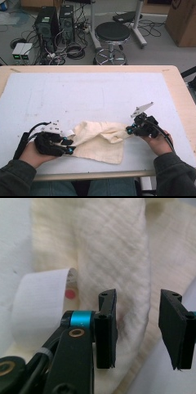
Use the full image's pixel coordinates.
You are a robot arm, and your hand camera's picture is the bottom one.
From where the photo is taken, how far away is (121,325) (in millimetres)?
110

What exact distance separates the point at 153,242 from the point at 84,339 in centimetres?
15.1

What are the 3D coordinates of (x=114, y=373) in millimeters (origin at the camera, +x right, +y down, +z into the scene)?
(9, 42, 96)

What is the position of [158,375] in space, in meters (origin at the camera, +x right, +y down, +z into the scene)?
(0.044, 0.058, 0.124)

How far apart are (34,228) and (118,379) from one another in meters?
0.146

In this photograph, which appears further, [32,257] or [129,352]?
[32,257]

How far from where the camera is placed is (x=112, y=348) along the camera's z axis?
0.078 meters

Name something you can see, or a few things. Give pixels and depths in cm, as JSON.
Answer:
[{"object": "white label", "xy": [40, 306], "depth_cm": 11.5}]

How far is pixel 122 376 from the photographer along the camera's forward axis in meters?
0.098

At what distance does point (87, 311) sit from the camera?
85 mm

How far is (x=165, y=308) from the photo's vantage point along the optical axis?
91mm

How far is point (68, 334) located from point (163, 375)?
9.1cm

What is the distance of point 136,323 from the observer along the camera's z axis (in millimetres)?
107

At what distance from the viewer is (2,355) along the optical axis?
123 mm

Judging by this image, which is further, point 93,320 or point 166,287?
point 166,287

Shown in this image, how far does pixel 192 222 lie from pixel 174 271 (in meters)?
0.086

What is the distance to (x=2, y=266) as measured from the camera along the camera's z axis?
153mm

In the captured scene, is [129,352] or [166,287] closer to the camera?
[129,352]
